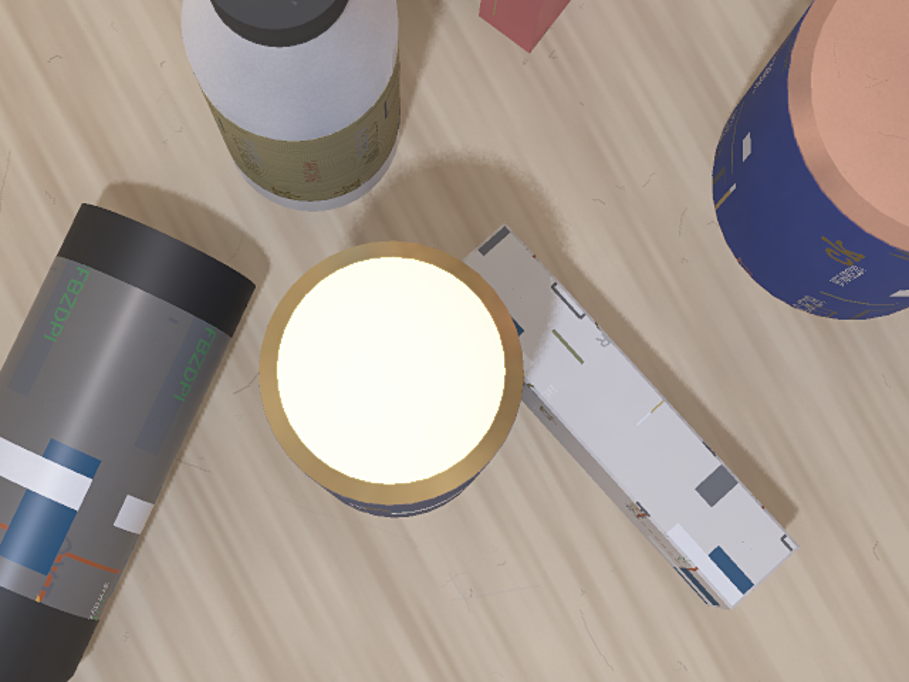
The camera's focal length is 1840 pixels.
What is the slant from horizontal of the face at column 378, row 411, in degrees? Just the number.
0
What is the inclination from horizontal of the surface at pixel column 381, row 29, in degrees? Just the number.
69
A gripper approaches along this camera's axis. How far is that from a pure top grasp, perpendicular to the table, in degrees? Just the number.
7
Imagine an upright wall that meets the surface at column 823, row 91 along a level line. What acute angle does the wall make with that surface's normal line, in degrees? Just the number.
0
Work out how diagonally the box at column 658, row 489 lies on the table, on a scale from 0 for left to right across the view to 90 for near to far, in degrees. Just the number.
48
